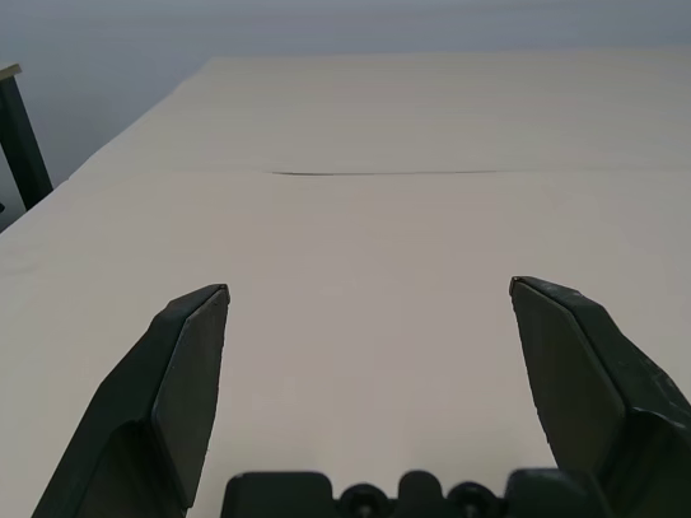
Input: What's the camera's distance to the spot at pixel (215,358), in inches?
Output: Close to 4.4in.
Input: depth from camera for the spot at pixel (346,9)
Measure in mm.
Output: It's about 828mm away.
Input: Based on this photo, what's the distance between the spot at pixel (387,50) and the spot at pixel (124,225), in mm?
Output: Close to 635mm.
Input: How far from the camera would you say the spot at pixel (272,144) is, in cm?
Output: Approximately 52.5cm.
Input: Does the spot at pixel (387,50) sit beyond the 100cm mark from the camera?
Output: no
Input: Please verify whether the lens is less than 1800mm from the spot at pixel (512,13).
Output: yes
